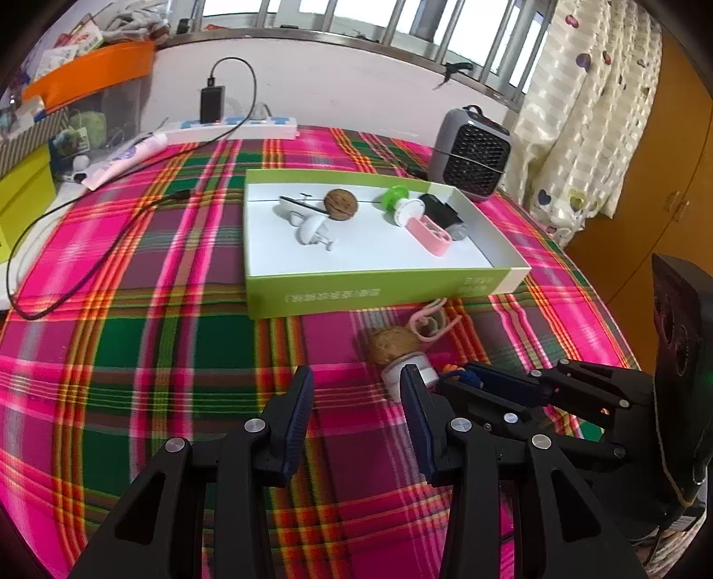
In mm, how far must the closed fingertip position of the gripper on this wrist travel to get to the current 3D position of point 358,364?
28

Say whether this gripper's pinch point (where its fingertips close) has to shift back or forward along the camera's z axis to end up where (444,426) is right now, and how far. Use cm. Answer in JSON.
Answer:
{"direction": "back", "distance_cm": 5.2}

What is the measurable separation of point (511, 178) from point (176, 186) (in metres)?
0.835

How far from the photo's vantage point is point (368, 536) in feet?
0.312

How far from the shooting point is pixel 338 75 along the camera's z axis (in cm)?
43.9

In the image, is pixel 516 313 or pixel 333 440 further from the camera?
pixel 516 313

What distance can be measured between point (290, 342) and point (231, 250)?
92mm

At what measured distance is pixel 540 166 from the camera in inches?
24.05

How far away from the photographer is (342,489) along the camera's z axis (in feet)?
0.361

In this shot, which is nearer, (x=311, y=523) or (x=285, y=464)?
(x=285, y=464)

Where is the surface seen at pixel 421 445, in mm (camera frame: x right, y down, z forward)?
(21, 46, 78)

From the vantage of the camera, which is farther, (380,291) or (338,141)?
(338,141)

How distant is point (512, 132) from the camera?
56.2 cm

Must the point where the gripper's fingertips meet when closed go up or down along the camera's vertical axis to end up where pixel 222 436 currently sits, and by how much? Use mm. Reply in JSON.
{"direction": "down", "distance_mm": 31}

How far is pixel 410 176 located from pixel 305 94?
1.077 feet

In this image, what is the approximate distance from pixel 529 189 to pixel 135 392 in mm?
953

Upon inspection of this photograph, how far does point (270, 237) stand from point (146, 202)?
15.8 centimetres

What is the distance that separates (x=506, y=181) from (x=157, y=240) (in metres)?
0.867

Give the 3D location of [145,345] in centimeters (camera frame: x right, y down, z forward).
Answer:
(-12.7, 2.6, 12.8)

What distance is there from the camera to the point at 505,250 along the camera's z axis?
9.64 inches

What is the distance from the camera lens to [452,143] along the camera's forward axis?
307 mm

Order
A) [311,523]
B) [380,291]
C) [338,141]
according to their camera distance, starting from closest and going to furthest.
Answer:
[311,523] < [380,291] < [338,141]

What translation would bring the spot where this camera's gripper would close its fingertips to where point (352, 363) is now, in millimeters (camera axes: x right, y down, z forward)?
(-2, 1, 28)

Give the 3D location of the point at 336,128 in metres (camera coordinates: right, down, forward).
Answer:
(-0.041, -0.367, 0.494)

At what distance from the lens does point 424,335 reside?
0.175 meters

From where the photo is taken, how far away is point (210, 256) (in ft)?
0.607

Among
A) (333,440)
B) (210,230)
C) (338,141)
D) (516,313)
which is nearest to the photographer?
(333,440)
